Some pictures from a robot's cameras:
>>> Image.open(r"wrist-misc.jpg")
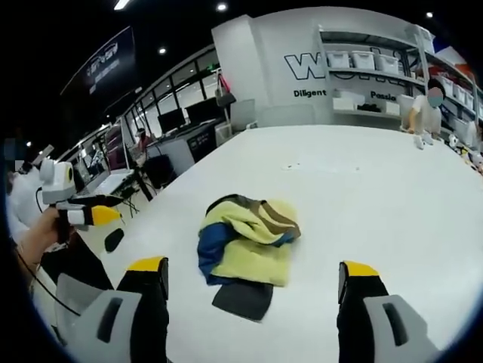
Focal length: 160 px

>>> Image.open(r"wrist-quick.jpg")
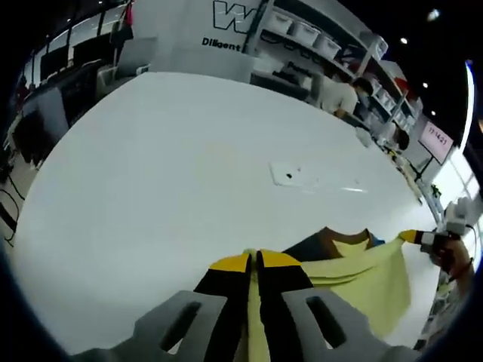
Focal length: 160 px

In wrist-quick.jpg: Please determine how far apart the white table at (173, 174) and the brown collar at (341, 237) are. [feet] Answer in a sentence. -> The straight-line distance between the white table at (173, 174) and the brown collar at (341, 237) is 0.9 ft.
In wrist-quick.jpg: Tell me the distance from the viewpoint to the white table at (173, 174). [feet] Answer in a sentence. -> The picture puts the white table at (173, 174) at a depth of 0.7 ft.
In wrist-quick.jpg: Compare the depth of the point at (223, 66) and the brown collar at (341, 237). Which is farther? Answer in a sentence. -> Comparing how far the point at (223, 66) and the brown collar at (341, 237) are from the camera, the farther is the point at (223, 66).
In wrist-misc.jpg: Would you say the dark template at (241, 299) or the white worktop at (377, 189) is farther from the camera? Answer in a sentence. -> Of the two, the dark template at (241, 299) and the white worktop at (377, 189), the farther is the white worktop.
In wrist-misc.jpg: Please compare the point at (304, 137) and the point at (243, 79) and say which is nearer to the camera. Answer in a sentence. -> For the point at (304, 137) versus the point at (243, 79), closer to the camera is the point at (304, 137).
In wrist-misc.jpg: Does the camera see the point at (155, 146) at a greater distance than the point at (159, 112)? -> No
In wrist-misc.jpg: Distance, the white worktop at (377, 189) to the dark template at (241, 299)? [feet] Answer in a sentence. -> The segment joining the white worktop at (377, 189) and the dark template at (241, 299) has a length of 1.3 ft.
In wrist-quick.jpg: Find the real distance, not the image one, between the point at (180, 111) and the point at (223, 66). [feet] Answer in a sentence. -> The distance from the point at (180, 111) to the point at (223, 66) is 1.8 ft.
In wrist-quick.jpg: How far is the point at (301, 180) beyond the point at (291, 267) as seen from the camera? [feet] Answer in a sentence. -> Subtracting the depth of the point at (291, 267) from that of the point at (301, 180) gives 0.6 ft.
